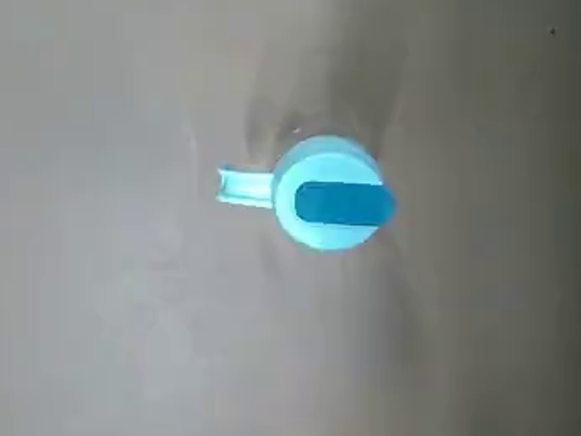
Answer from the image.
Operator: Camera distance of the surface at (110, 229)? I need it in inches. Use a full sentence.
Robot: Seen from the camera, the surface at (110, 229) lies at a depth of 21.5 inches.
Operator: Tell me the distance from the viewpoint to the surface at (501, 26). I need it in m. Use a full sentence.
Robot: Along the camera's viewing axis, the surface at (501, 26) is 0.527 metres out.
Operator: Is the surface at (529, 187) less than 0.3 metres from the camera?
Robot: No
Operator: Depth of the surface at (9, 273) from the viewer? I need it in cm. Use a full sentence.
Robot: From where the picture was taken, the surface at (9, 273) is about 55.1 centimetres away.
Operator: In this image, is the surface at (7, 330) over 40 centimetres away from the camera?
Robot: Yes
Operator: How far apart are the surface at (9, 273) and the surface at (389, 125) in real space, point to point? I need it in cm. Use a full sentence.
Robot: The segment joining the surface at (9, 273) and the surface at (389, 125) has a length of 34.1 centimetres.
